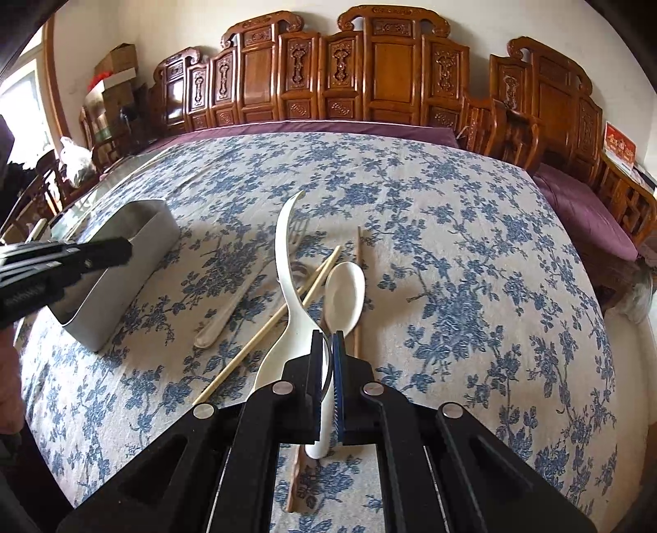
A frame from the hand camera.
Operator: Find the distance between pixel (384, 200) and the camera. No need to be exact.
Robot: About 32 centimetres.
Operator: Find the distance between pixel (416, 115) and the camera. No need to be exact.
Robot: About 92 centimetres.
Operator: Find the distance between pixel (341, 157) and the camera. No need to be exact.
Robot: About 43 centimetres.
Operator: Find the distance between pixel (379, 148) and the camera. No need to be exact.
Robot: About 45 centimetres.
Operator: Find the distance between pixel (200, 83) and the camera. No need to be exact.
Robot: About 109 centimetres.
Operator: Find the distance between pixel (412, 275) and the camera. No need to be exact.
Robot: About 23 centimetres.
